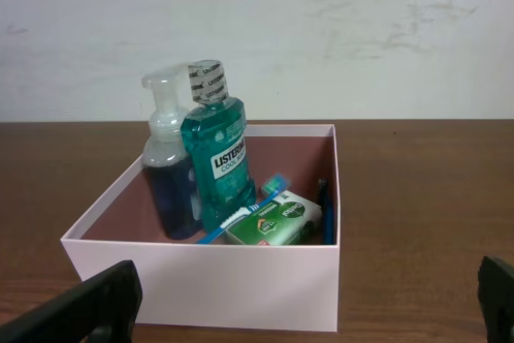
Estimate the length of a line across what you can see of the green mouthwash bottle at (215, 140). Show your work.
Actual size ≈ 15.5 cm
Opposite edges: (204, 61), (226, 218)
Size in the image = √((226 − 204)² + (218 − 61)²) = 159 px
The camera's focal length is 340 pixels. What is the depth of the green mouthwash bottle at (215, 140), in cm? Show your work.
Distance = focal length × actual size / size in the image = 340 × 15.5 / 159 = 33.1 cm
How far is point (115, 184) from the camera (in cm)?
28.8
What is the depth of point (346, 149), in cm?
52.2
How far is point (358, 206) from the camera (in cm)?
39.9
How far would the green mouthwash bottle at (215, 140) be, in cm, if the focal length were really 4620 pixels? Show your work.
Distance = focal length × actual size / size in the image = 4620 × 15.5 / 159 = 450.4 cm
